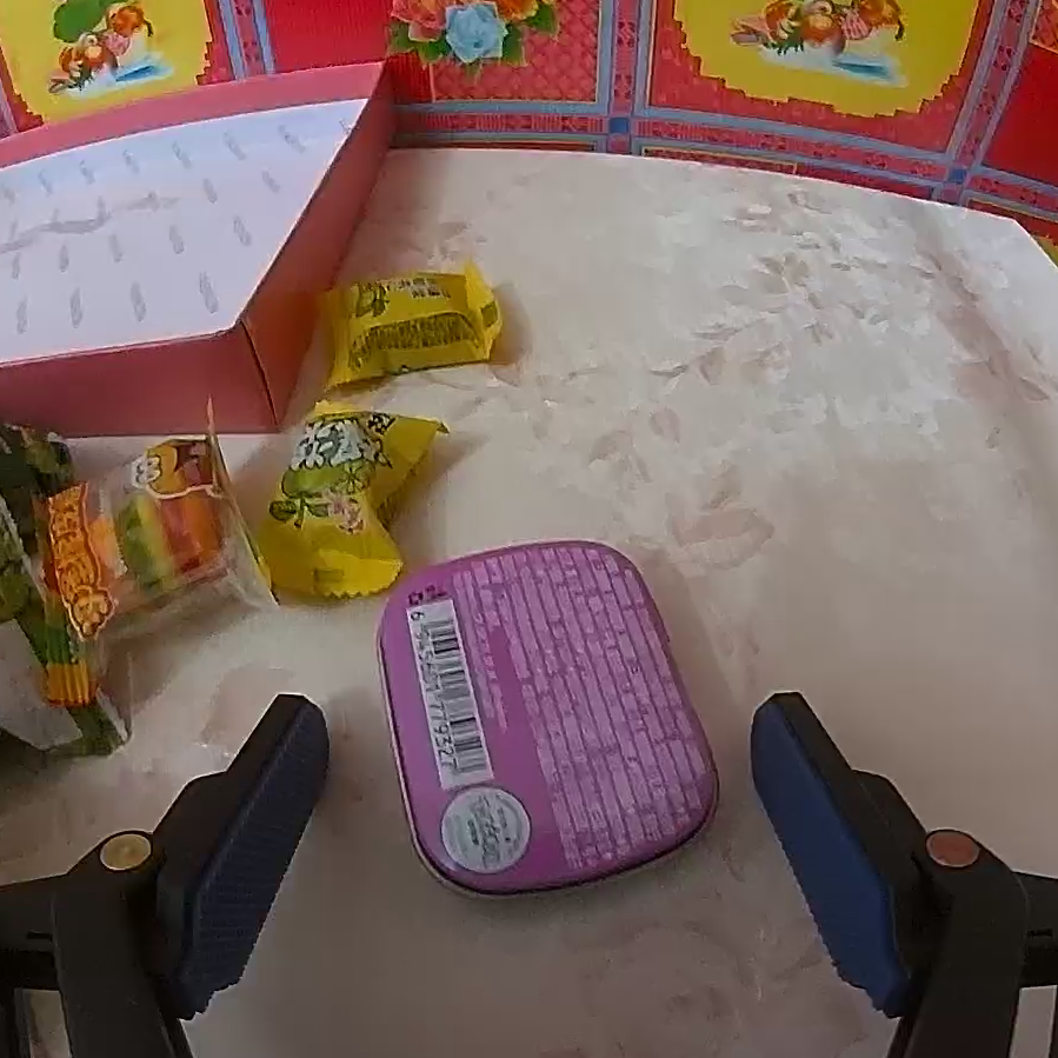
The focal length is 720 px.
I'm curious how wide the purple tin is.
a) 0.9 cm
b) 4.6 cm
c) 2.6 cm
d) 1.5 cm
b) 4.6 cm

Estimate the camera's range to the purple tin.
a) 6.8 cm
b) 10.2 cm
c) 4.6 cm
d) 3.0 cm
b) 10.2 cm

